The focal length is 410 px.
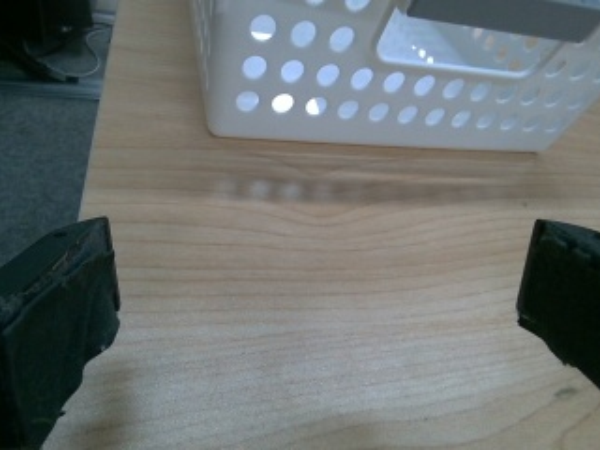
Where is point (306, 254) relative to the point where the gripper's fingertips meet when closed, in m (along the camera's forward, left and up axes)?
(0.041, 0.001, -0.009)

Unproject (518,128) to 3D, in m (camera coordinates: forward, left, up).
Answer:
(0.216, -0.112, 0.050)

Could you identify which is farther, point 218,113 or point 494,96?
point 494,96

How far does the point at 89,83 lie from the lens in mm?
1238

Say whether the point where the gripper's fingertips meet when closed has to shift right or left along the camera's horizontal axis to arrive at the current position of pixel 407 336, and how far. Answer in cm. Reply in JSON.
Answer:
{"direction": "right", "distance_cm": 3.4}

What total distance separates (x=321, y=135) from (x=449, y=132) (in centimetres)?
6.6

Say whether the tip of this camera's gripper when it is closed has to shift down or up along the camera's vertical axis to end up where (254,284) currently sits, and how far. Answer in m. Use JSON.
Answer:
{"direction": "down", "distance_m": 0.018}

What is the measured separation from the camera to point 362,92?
17.4 centimetres

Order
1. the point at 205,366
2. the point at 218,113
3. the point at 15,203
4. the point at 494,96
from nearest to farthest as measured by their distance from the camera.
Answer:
the point at 205,366 → the point at 218,113 → the point at 494,96 → the point at 15,203

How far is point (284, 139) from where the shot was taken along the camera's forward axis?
188 mm

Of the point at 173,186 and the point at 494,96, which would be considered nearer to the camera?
the point at 173,186

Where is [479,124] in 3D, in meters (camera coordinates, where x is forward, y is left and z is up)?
(0.207, -0.089, 0.050)

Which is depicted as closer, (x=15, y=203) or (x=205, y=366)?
(x=205, y=366)

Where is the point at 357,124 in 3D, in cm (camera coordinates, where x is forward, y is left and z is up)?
(18.9, -2.6, 4.6)

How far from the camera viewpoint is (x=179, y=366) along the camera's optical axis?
11.5cm

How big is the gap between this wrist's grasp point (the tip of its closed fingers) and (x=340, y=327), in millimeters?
42

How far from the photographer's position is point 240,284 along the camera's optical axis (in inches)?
5.41

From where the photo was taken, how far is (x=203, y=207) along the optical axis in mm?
154

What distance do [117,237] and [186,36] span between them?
0.483 ft

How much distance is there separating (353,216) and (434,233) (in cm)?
3.6

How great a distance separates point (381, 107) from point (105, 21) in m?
1.571

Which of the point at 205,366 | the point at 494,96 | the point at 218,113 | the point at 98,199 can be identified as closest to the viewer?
the point at 205,366

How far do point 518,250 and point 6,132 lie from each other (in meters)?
1.242

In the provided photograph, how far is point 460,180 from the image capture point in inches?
8.12

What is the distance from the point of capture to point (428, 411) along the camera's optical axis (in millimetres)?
127

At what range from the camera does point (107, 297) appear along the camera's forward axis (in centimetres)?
8.2
